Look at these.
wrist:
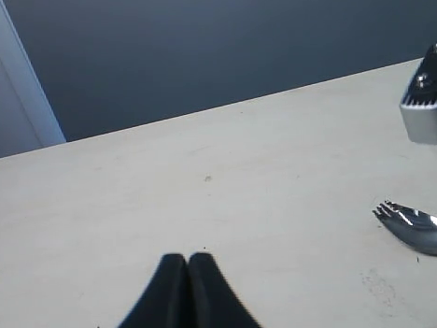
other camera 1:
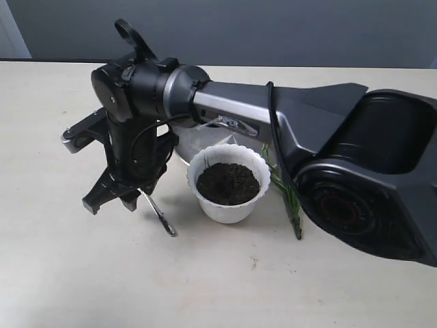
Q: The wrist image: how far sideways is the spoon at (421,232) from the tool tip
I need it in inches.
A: right by 7.5
